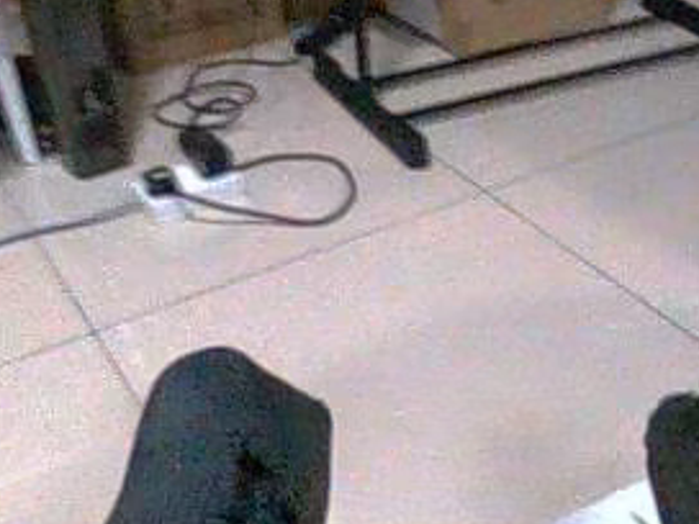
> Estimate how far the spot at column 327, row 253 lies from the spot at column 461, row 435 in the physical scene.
around 34.3 centimetres
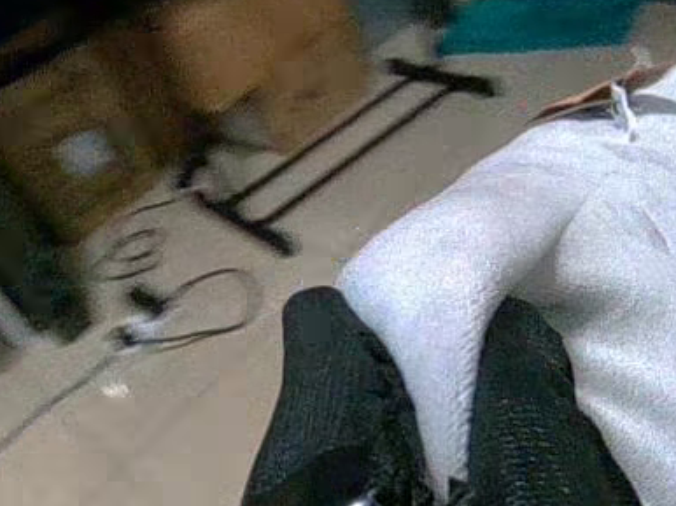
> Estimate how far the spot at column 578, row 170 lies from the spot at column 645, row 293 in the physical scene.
around 4.8 centimetres
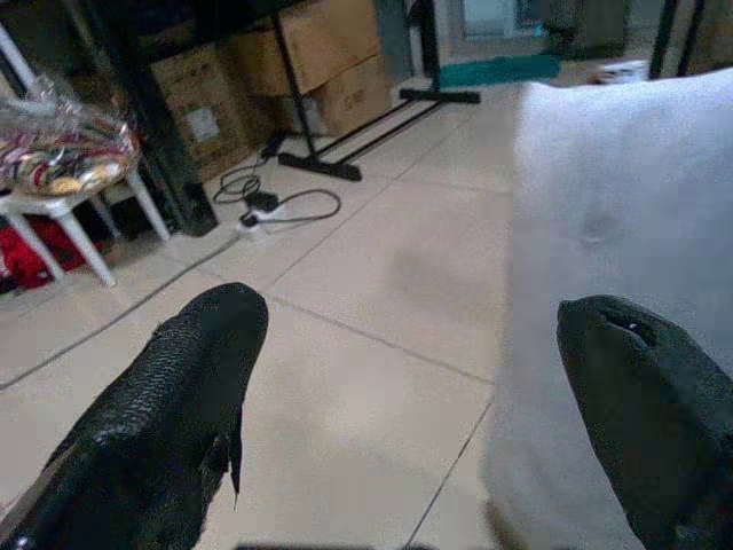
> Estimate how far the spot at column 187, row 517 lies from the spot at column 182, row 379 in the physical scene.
around 2.1 centimetres
